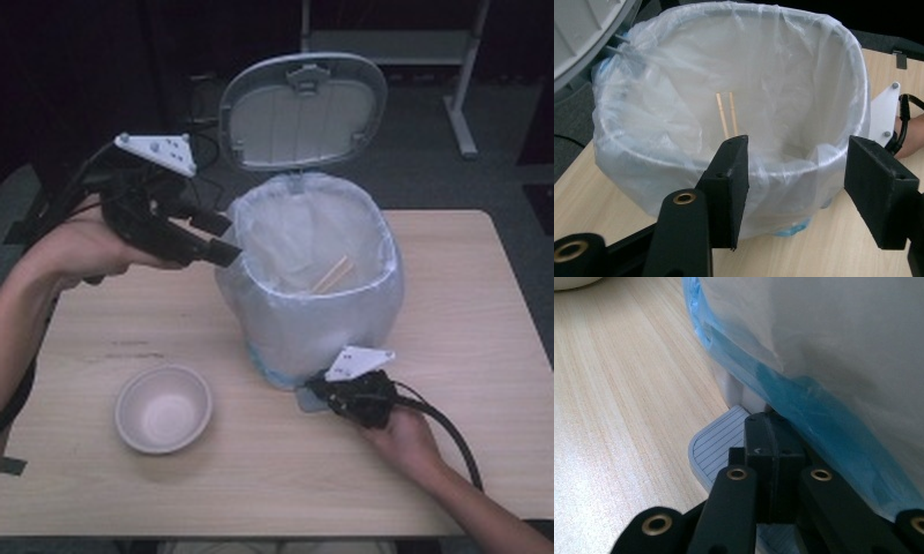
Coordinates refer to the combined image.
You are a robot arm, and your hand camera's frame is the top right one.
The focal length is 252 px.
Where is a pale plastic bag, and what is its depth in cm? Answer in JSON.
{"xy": [704, 104], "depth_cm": 34.0}
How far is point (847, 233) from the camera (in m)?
0.371
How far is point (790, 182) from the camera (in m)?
0.161
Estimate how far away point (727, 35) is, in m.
0.273
